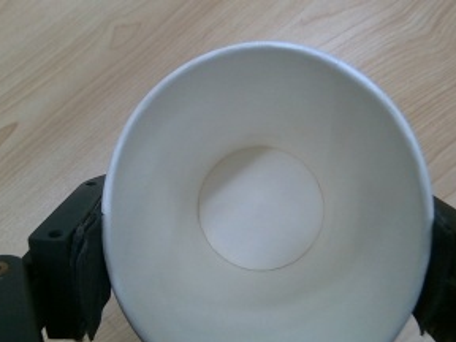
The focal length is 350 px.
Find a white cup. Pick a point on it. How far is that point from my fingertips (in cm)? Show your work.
Where the fingertips would meet: pixel (238, 212), depth ≈ 11.4 cm
White cup: pixel (268, 205), depth ≈ 13.4 cm
Forward = object depth - fingertip depth = 13.4 - 11.4 = 2.0 cm
Right of the fingertips ≈ 1.4 cm
Down from the fingertips ≈ -0.2 cm
Total distance = √(forward² + right² + down²) = √(2.0² + 1.4² + (-0.2)²) = 2.4 cm
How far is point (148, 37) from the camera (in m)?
0.184
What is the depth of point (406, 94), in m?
0.179
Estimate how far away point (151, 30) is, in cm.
18.5
